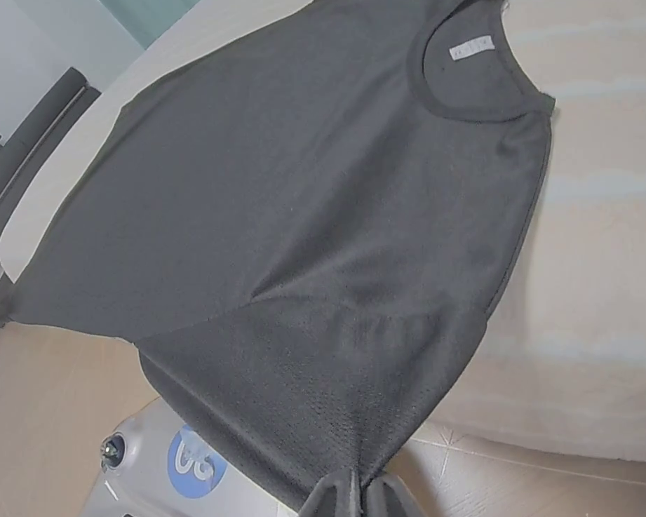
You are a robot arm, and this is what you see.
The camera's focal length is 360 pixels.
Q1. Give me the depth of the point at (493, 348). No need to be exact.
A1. ~15 centimeters

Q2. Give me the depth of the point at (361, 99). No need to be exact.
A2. ~24 centimeters

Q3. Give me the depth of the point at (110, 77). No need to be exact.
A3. ~228 centimeters

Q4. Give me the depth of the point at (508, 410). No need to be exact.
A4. ~20 centimeters

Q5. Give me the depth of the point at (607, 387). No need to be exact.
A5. ~13 centimeters

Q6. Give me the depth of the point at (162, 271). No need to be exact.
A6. ~27 centimeters

